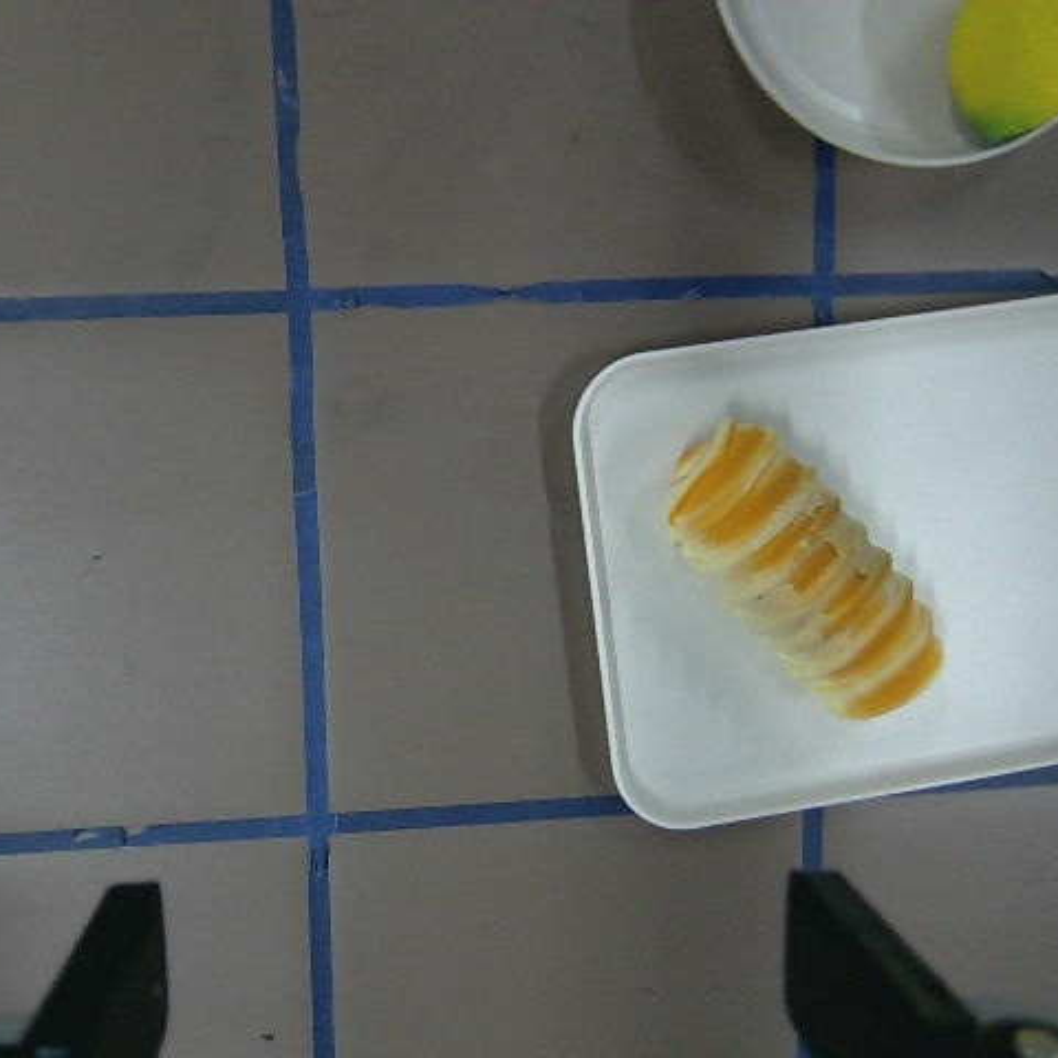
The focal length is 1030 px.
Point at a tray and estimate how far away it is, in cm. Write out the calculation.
Position in the image: (944, 419)
Edge pixels: (825, 330), (888, 792)
Size in the image = √((888 − 825)² + (792 − 330)²) = 466 px
Physical size ≈ 22.4 cm
Depth = focal length × physical size / size in the image = 1030 × 22.4 / 466 = 49.5 cm
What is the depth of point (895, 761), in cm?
49.4
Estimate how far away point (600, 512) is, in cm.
46.8
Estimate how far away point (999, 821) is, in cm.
50.4
